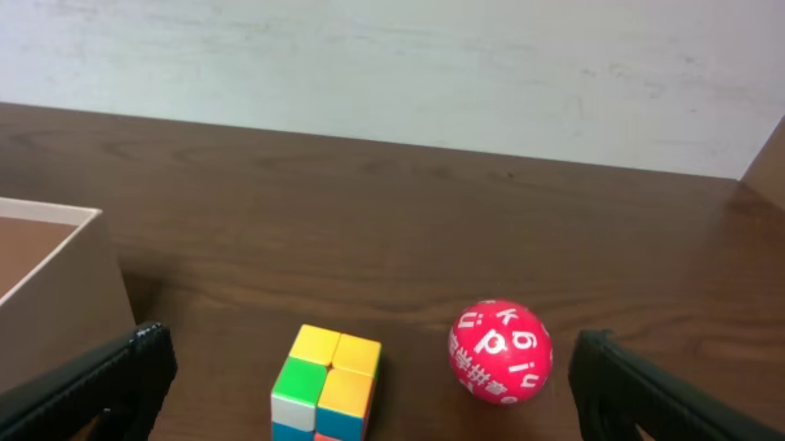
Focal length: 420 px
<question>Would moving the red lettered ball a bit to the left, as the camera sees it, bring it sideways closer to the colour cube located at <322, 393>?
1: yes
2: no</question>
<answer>1: yes</answer>
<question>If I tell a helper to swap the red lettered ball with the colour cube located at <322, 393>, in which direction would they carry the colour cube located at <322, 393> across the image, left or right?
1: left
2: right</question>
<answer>2: right</answer>
